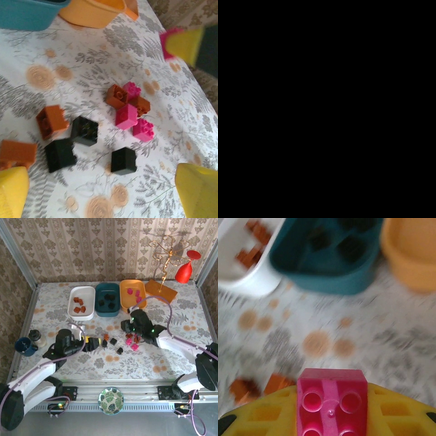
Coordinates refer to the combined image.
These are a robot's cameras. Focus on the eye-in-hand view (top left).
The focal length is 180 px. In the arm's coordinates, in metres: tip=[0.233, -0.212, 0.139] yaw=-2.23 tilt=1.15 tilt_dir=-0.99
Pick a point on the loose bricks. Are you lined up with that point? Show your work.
Loose bricks: pixel (87, 131)
Spot straight below the gripper: (30, 199)
Offset right in the picture ≈ 0.052 m
Offset up in the picture ≈ 0.082 m
Picture right, in the arm's axes = (cos(yaw), sin(yaw)) = (cos(-2.23), sin(-2.23)) = (-0.612, -0.790)
Picture up, in the arm's axes = (-sin(yaw), cos(yaw)) = (0.790, -0.612)
Move = offset right · picture right + offset up · picture up = 0.052 · (-0.612, -0.790) + 0.082 · (0.790, -0.612) = (0.033, -0.091) m
Goal = tip + move = (0.233, -0.212) + (0.033, -0.091) = (0.266, -0.303) m
Distance to move = √(0.033² + (-0.091)²) = 0.097 m
Lined up (within 0.02 m)? 0.097 ≥ 0.02, so no
